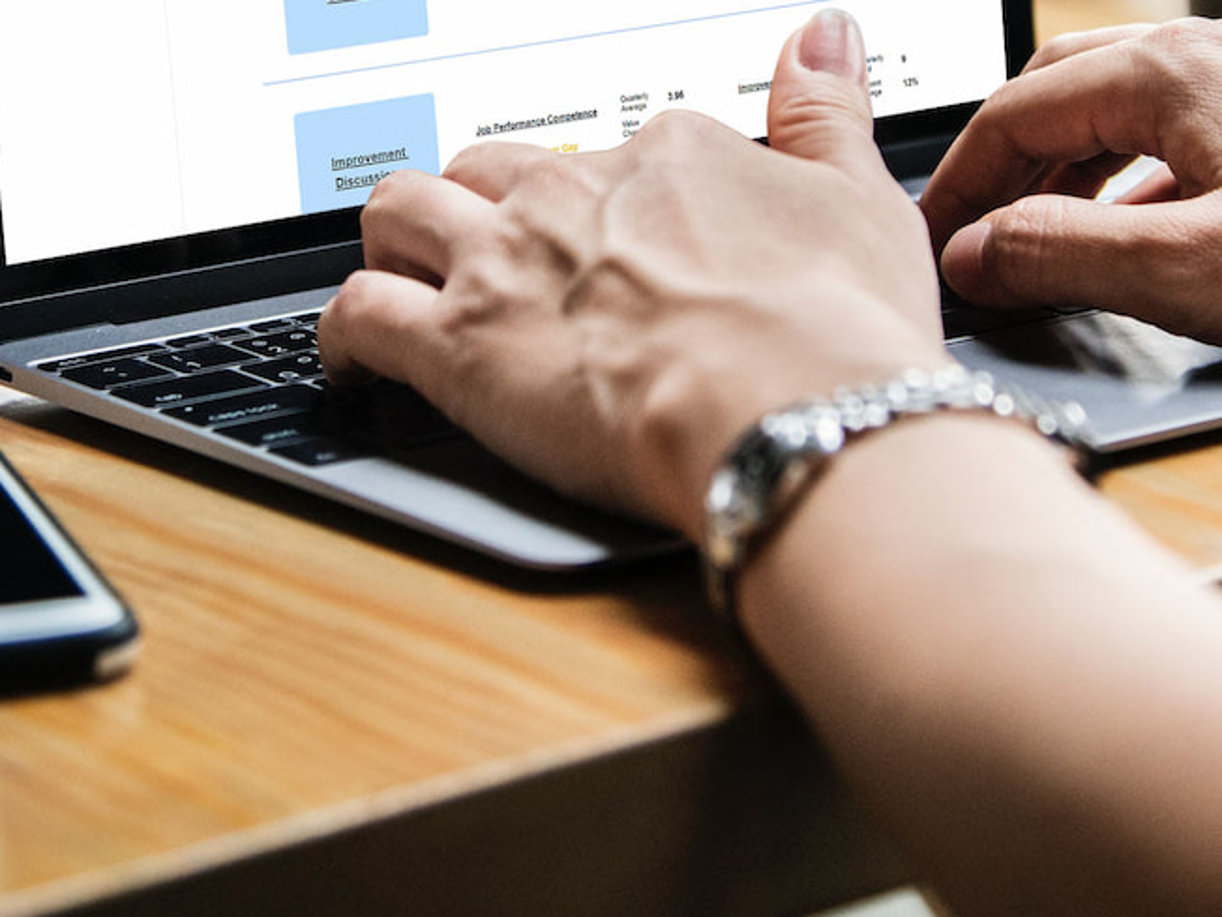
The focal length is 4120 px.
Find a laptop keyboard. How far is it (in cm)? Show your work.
Pixel: (297, 390)
Edges: (53, 374), (1043, 310)
Size in pixels = √((1043 − 53)² + (374 − 310)²) = 992 px
Actual size ≈ 19.9 cm
Distance from the camera = focal length × actual size ÷ size in pixels = 4120 × 19.9 ÷ 992 = 82.6 cm
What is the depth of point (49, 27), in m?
0.86
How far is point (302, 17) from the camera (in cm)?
88.8
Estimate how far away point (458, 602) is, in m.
0.75
